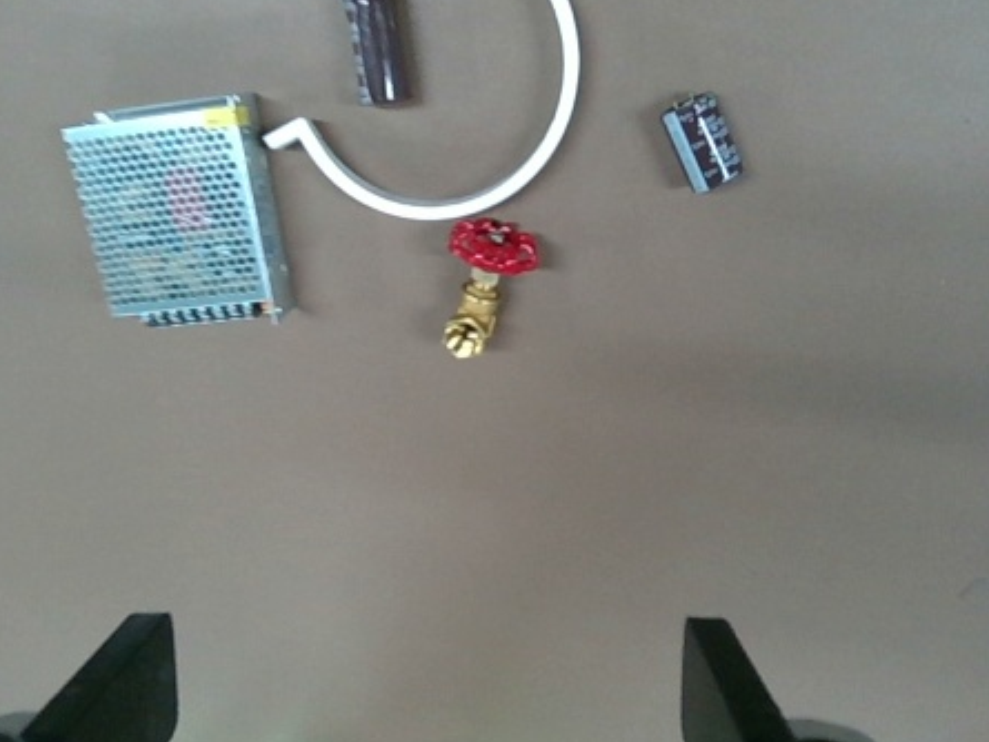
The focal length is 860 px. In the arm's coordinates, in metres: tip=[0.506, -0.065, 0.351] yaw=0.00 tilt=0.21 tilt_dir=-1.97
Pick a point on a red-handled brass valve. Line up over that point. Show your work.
Red-handled brass valve: pixel (487, 272)
Spot straight below the gripper: (514, 271)
Gap right in the image ≈ -0.014 m
Gap up in the image ≈ 0.005 m
Image right, in the arm's axes = (cos(yaw), sin(yaw)) = (cos(0.00), sin(0.00)) = (1.000, 0.000)
Image up, in the arm's axes = (-sin(yaw), cos(yaw)) = (0.000, 1.000)
Move = gap right · image right + gap up · image up = -0.014 · (1.000, 0.000) + 0.005 · (0.000, 1.000) = (-0.014, 0.005) m
New position = tip + move = (0.506, -0.065) + (-0.014, 0.005) = (0.492, -0.060) m
Distance to move = √((-0.014)² + 0.005²) = 0.015 m
Lined up to begin with (within 0.02 m)? 0.015 < 0.02, so yes
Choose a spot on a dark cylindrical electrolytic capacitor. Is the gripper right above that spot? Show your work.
Dark cylindrical electrolytic capacitor: pixel (381, 43)
Spot straight below the gripper: (514, 271)
Gap right in the image ≈ -0.068 m
Gap up in the image ≈ 0.129 m
Image right, in the arm's axes = (cos(yaw), sin(yaw)) = (cos(0.00), sin(0.00)) = (1.000, 0.000)
Image up, in the arm's axes = (-sin(yaw), cos(yaw)) = (0.000, 1.000)
Move = gap right · image right + gap up · image up = -0.068 · (1.000, 0.000) + 0.129 · (0.000, 1.000) = (-0.068, 0.129) m
New position = tip + move = (0.506, -0.065) + (-0.068, 0.129) = (0.438, 0.064) m
Distance to move = √((-0.068)² + 0.129²) = 0.146 m
Lined up (within 0.02 m)? 0.146 ≥ 0.02, so no
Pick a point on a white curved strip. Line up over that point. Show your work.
White curved strip: pixel (538, 156)
Spot straight below the gripper: (514, 271)
Gap right in the image ≈ 0.015 m
Gap up in the image ≈ 0.068 m
Image right, in the arm's axes = (cos(yaw), sin(yaw)) = (cos(0.00), sin(0.00)) = (1.000, 0.000)
Image up, in the arm's axes = (-sin(yaw), cos(yaw)) = (0.000, 1.000)
Move = gap right · image right + gap up · image up = 0.015 · (1.000, 0.000) + 0.068 · (0.000, 1.000) = (0.015, 0.068) m
New position = tip + move = (0.506, -0.065) + (0.015, 0.068) = (0.521, 0.003) m
Distance to move = √(0.015² + 0.068²) = 0.070 m
Lined up to begin with (within 0.02 m)? 0.070 ≥ 0.02, so no
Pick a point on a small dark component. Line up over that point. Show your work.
Small dark component: pixel (703, 143)
Spot straight below the gripper: (514, 271)
Gap right in the image ≈ 0.102 m
Gap up in the image ≈ 0.074 m
Image right, in the arm's axes = (cos(yaw), sin(yaw)) = (cos(0.00), sin(0.00)) = (1.000, 0.000)
Image up, in the arm's axes = (-sin(yaw), cos(yaw)) = (0.000, 1.000)
Move = gap right · image right + gap up · image up = 0.102 · (1.000, 0.000) + 0.074 · (0.000, 1.000) = (0.102, 0.074) m
New position = tip + move = (0.506, -0.065) + (0.102, 0.074) = (0.608, 0.009) m
Distance to move = √(0.102² + 0.074²) = 0.126 m
Lined up to begin with (within 0.02 m)? 0.126 ≥ 0.02, so no
